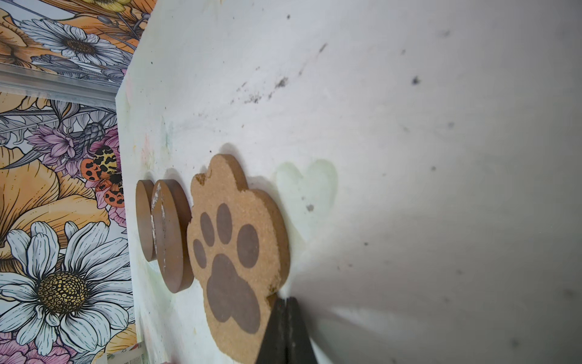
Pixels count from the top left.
The range from the camera to point (196,175) is 15.2 cm.
The range from the camera to point (312,12) is 7.7 cm.
The range from the camera to point (215,200) is 13.1 cm.
The actual distance between point (196,175) and point (50,60) is close to 49.6 cm.
The camera depth at point (125,25) is 29.3 cm.
